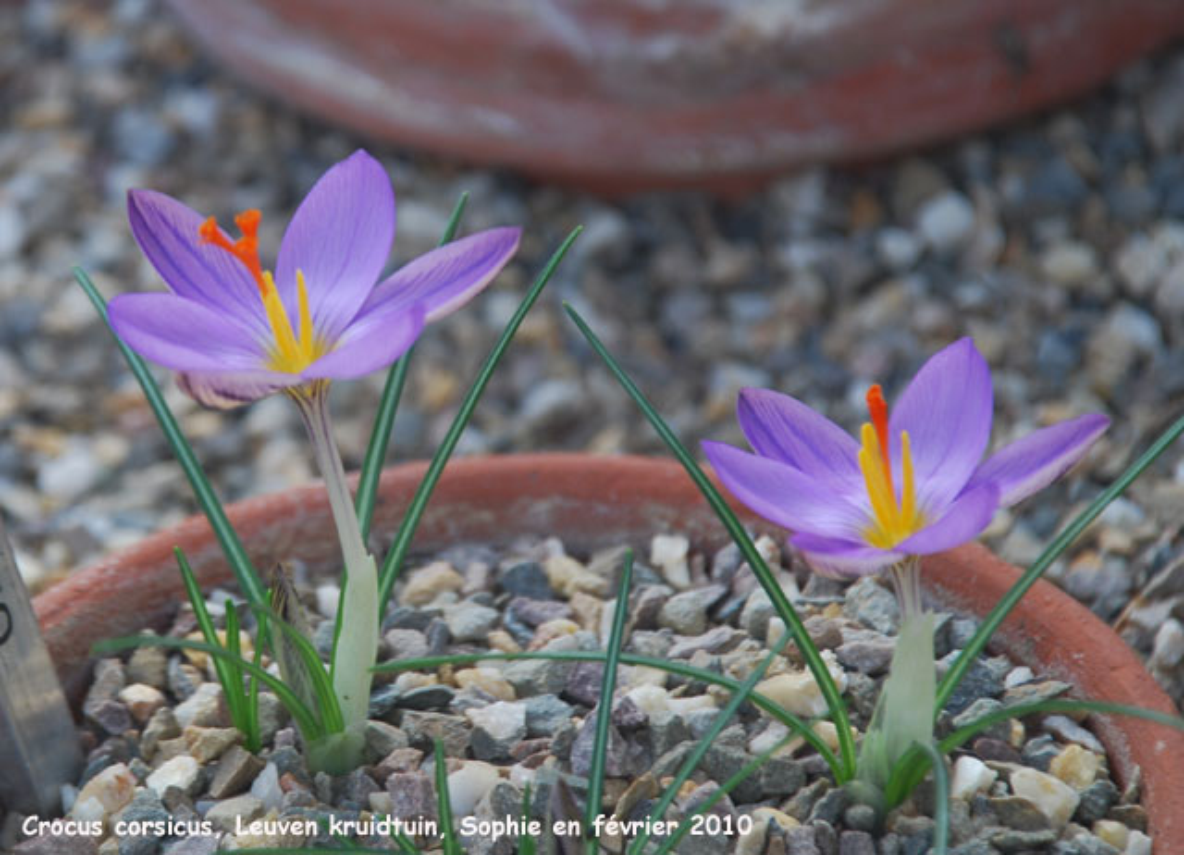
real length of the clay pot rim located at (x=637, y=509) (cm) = 15.3
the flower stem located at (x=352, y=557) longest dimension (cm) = 4.1
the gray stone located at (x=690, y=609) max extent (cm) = 1.0
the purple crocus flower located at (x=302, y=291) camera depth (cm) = 29.0
